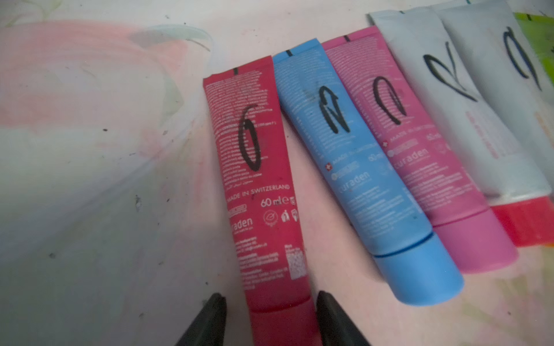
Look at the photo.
### If this photo were mirrored by mistake, on which side of the blue tube at pixel (353, 167) would the red toothpaste tube at pixel (261, 195) appear, left or right?
right

### Would the pink tube at pixel (420, 150) get closer to the centre if the camera's view shifted right?
yes

### Turn the picture a quarter turn clockwise: would the red toothpaste tube at pixel (261, 195) be below or above the blue tube at pixel (353, 167)?
above

